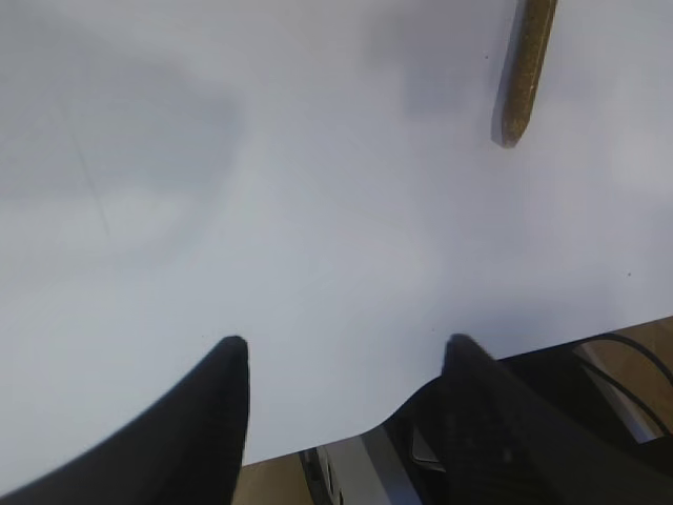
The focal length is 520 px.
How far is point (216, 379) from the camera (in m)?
0.10
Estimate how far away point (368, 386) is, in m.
0.30
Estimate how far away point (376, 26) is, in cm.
25.8
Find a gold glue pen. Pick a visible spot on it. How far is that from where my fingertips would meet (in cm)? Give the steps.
Where the fingertips would meet: pixel (346, 372), depth ≈ 12.0 cm
Gold glue pen: pixel (527, 68), depth ≈ 26.5 cm
Forward = object depth - fingertip depth = 26.5 - 12.0 = 14.5 cm
Right of the fingertips ≈ 9.5 cm
Down from the fingertips ≈ -11.7 cm
Total distance = √(forward² + right² + down²) = √(14.5² + 9.5² + (-11.7)²) = 20.9 cm
